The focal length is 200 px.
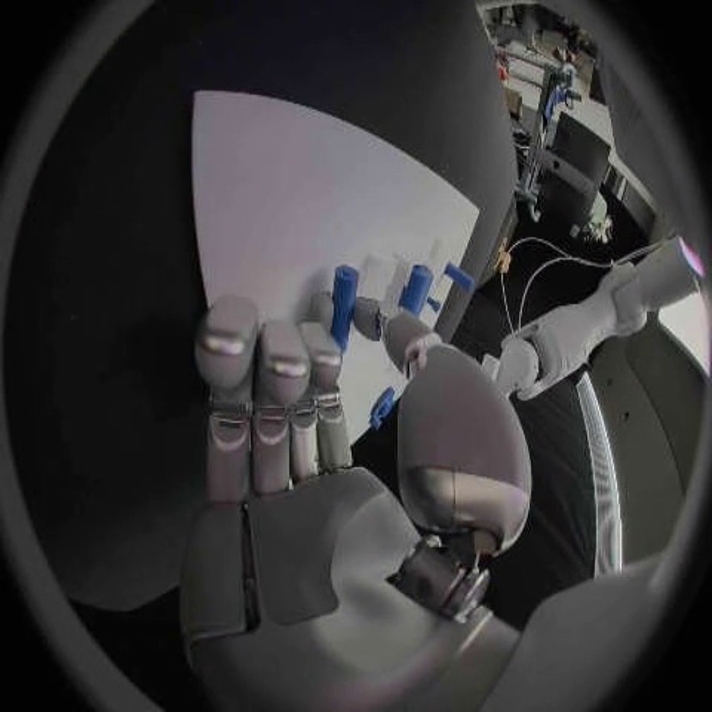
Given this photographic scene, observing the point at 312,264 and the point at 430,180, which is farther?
the point at 430,180

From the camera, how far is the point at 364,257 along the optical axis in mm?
137

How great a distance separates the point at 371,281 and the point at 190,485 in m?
0.207

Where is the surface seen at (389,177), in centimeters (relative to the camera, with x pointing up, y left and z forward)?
(9.6, -2.6, 11.2)

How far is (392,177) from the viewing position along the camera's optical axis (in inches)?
4.47

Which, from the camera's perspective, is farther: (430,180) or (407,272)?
(407,272)

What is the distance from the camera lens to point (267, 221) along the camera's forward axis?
3.10 inches

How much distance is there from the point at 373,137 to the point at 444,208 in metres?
0.129

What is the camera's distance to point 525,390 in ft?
0.939

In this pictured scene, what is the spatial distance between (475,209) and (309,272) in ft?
0.987

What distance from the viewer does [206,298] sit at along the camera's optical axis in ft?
0.247

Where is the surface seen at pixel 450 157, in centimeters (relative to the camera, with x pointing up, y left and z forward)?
(15.6, -9.8, 14.5)

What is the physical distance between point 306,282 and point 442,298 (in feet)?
0.999

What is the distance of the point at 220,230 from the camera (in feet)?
0.215

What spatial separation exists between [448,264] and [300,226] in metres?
0.228

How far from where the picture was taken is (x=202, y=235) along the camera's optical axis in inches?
2.39

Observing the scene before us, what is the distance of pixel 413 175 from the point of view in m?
0.126

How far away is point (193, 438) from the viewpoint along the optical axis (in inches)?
4.16

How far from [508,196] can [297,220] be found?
0.628 meters

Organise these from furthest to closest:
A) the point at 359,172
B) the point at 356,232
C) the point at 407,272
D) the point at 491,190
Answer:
the point at 491,190 → the point at 407,272 → the point at 356,232 → the point at 359,172

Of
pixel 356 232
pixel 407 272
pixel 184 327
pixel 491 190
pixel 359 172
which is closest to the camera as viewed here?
pixel 184 327

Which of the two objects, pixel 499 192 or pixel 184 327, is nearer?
pixel 184 327

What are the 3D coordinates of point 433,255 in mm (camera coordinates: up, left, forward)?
(95, -99, 214)
